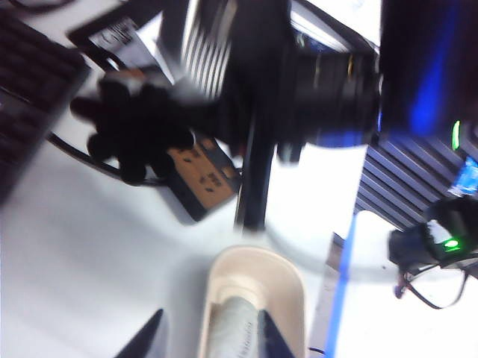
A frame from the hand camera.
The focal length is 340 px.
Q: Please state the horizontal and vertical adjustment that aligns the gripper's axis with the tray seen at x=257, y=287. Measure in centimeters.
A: 2.1 cm to the right and 21.8 cm down
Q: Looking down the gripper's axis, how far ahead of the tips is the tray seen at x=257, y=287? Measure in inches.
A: 8.5 in
